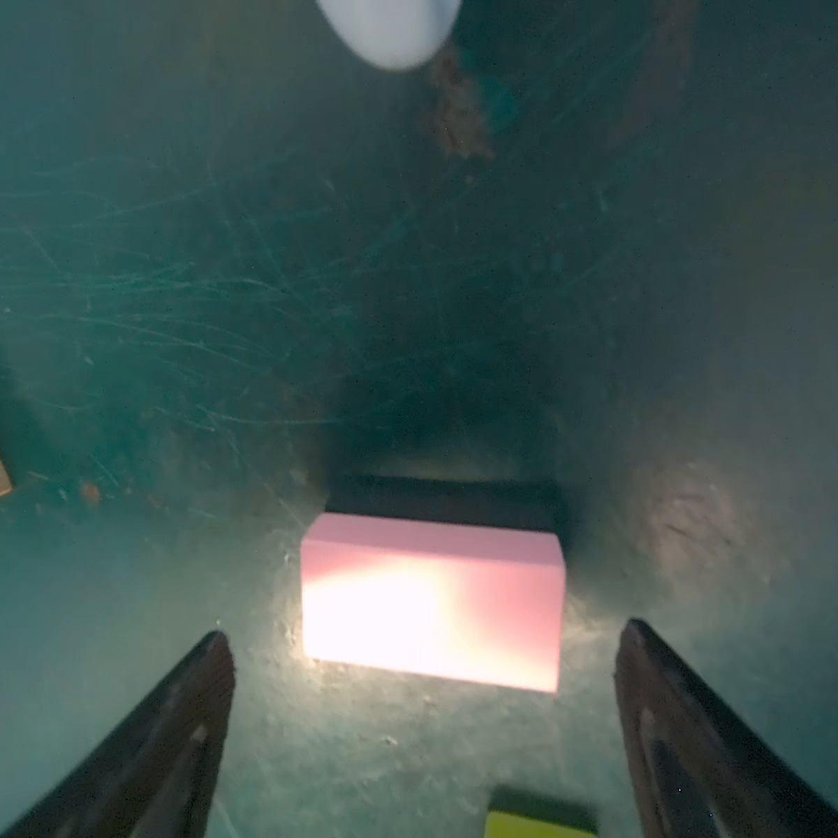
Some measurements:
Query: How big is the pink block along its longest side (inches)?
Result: At its longest, the pink block measures roughly 2.3 in.
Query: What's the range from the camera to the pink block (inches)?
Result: Looking through the camera, the pink block is about 4.2 in away.
